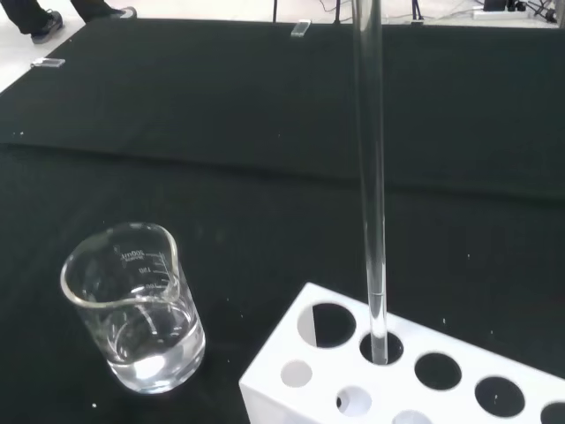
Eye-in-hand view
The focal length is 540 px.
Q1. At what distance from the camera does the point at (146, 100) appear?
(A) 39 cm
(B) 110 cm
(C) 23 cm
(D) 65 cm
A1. D

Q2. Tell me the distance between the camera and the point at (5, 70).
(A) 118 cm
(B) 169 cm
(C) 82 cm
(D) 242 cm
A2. D

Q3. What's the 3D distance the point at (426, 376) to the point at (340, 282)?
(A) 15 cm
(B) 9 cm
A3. A

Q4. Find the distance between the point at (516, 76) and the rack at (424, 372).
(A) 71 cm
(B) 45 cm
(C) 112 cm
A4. B

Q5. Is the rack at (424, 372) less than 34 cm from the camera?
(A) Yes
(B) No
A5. A

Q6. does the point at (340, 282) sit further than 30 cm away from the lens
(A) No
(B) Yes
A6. B

